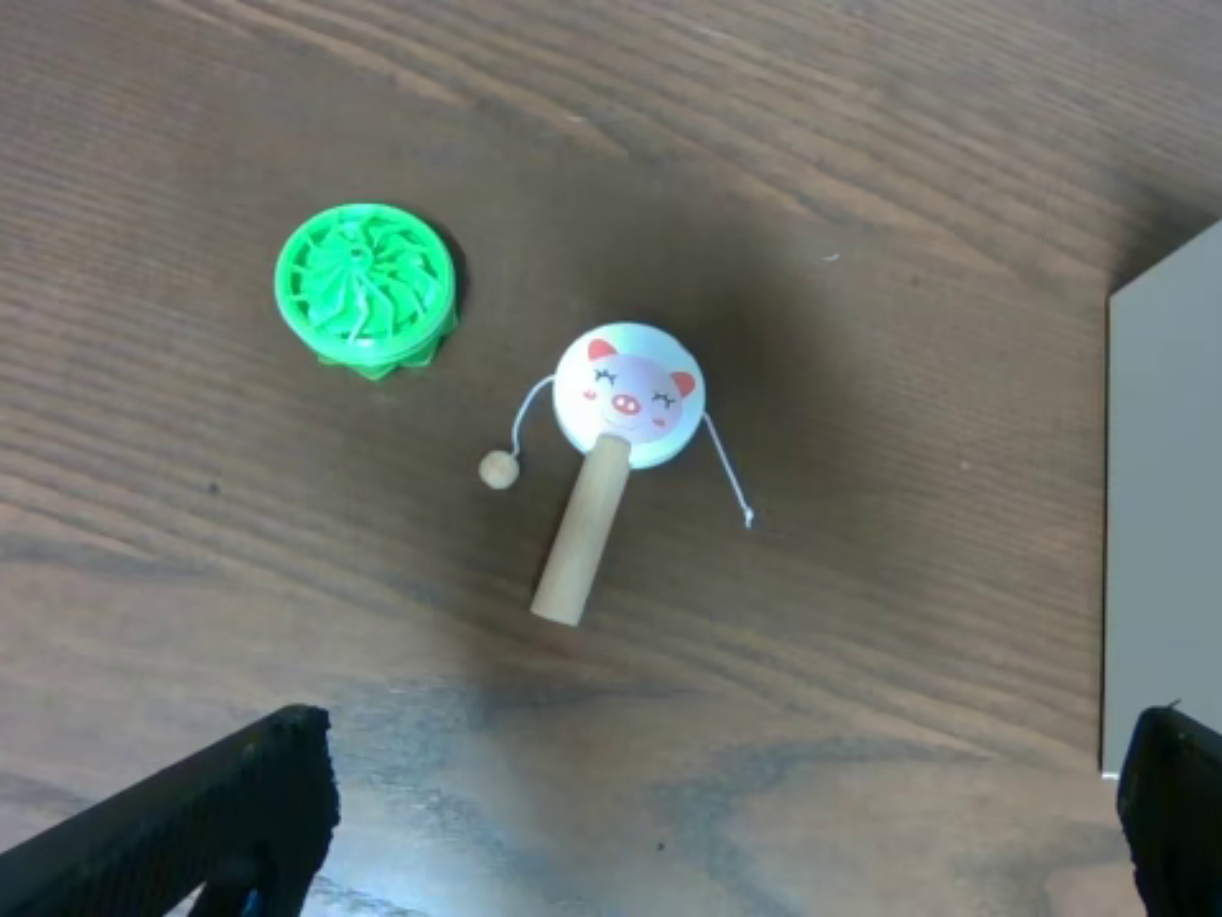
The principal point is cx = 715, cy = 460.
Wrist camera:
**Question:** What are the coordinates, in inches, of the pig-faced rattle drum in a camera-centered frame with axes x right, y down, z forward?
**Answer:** (-1.2, -1.0, 10.7)

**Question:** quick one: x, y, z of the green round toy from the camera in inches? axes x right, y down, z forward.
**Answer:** (-4.2, -2.3, 9.7)

